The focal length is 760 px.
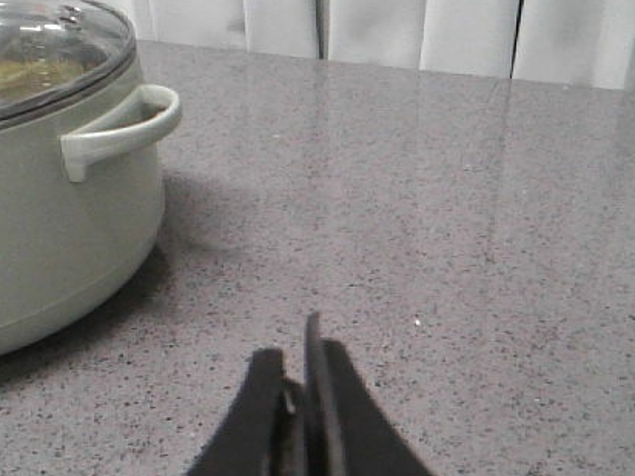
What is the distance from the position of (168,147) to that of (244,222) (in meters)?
0.142

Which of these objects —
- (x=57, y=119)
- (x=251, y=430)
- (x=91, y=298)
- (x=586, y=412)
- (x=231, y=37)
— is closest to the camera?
(x=251, y=430)

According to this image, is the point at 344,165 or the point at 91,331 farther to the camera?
the point at 344,165

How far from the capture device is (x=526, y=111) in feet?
2.209

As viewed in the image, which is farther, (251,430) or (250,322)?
(250,322)

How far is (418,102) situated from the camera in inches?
27.38

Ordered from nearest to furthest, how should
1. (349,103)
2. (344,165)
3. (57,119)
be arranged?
(57,119), (344,165), (349,103)

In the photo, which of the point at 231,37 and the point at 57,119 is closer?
the point at 57,119

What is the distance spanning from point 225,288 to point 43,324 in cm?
11.0

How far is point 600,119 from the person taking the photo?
2.163ft

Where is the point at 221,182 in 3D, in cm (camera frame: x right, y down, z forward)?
(-7.2, -4.2, 56.5)

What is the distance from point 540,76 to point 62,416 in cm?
55.5

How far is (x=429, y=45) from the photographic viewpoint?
754mm

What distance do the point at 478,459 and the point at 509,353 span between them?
76 mm

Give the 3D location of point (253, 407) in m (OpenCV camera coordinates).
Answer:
(-0.008, 0.021, 0.094)

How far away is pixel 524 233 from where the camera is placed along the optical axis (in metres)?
0.505

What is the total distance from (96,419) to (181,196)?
0.713ft

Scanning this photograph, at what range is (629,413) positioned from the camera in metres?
0.370

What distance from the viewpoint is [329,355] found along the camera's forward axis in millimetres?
110

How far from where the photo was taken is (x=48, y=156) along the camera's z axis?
34.5 centimetres

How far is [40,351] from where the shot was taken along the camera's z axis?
40.3 cm

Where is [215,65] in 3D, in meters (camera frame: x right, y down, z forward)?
(-0.107, -0.181, 0.784)

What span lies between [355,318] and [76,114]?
0.186 m
